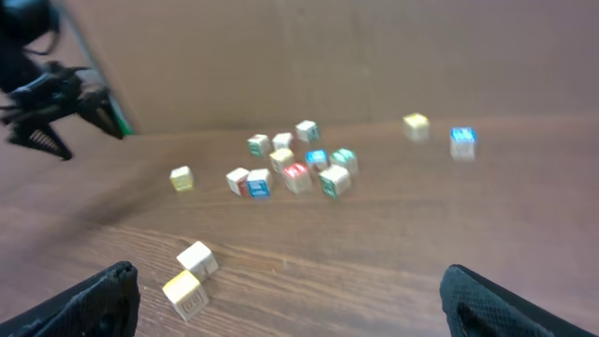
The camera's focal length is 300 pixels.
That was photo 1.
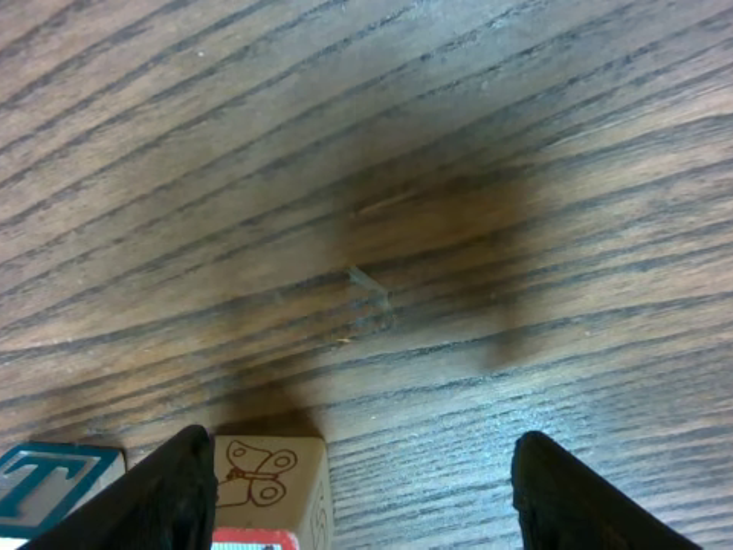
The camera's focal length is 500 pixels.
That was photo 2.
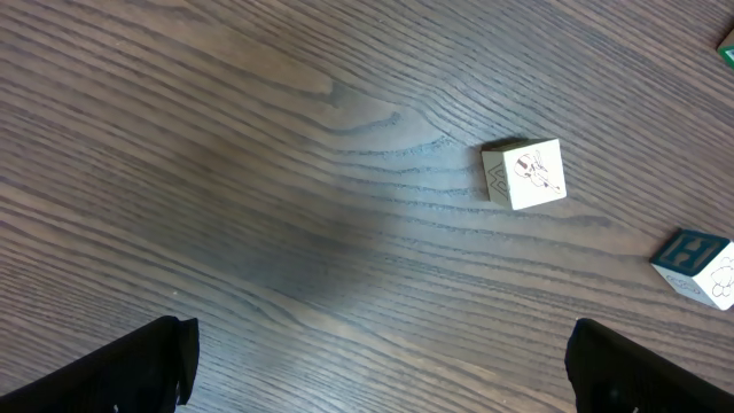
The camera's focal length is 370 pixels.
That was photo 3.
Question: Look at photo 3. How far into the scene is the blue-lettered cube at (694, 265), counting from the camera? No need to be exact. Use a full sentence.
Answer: The z-distance from the camera to the blue-lettered cube at (694, 265) is 21 centimetres.

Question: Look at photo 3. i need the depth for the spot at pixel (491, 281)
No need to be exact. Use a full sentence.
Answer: Judging by eye, the spot at pixel (491, 281) is 23 centimetres from the camera.

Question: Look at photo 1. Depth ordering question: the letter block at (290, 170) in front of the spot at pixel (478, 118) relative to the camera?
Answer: yes

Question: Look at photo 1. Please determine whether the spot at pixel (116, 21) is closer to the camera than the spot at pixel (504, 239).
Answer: no

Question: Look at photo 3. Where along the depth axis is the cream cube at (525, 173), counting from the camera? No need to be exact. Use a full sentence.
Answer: The range from the camera to the cream cube at (525, 173) is 19 centimetres.

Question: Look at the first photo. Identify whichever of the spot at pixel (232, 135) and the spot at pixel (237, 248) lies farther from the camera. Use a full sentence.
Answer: Seen from the camera, of the spot at pixel (232, 135) and the spot at pixel (237, 248) the further one is the spot at pixel (232, 135).

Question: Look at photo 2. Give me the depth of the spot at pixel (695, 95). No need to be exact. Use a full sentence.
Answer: In camera coordinates, the spot at pixel (695, 95) has a depth of 9 centimetres.

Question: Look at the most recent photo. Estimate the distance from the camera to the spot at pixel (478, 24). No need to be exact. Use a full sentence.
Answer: The spot at pixel (478, 24) appears at a camera distance of 21 centimetres.

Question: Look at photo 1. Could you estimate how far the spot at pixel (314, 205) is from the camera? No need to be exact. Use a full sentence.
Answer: The camera is separated from the spot at pixel (314, 205) by 41 centimetres.

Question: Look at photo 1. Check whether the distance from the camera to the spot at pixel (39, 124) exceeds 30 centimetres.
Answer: yes

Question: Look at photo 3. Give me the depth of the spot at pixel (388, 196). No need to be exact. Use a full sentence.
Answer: The camera is separated from the spot at pixel (388, 196) by 21 centimetres.

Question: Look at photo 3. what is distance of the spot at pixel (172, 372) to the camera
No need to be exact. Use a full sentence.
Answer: The estimated depth of the spot at pixel (172, 372) from the camera is 9 centimetres.

